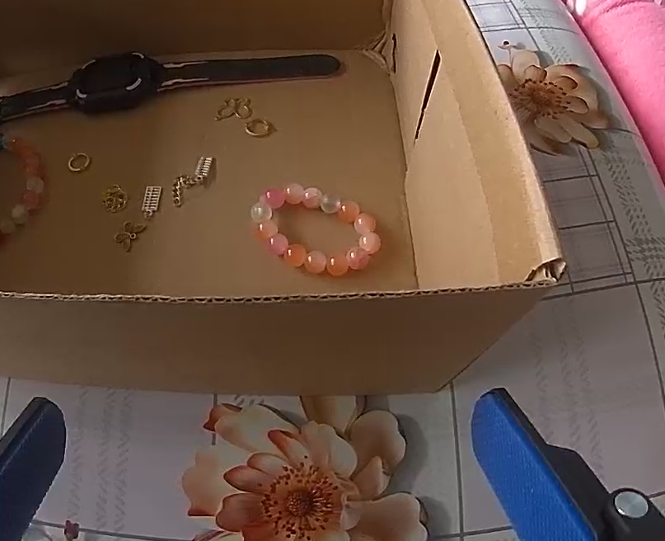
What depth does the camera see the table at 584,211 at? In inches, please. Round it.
Around 9 inches
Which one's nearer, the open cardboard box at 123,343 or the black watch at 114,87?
The open cardboard box
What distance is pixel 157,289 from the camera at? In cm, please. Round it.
Around 22 centimetres
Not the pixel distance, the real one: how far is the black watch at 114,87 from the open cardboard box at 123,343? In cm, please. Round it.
Around 19 centimetres
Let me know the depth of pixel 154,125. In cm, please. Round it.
Around 26 centimetres
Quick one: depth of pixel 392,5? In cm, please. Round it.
Around 26 centimetres
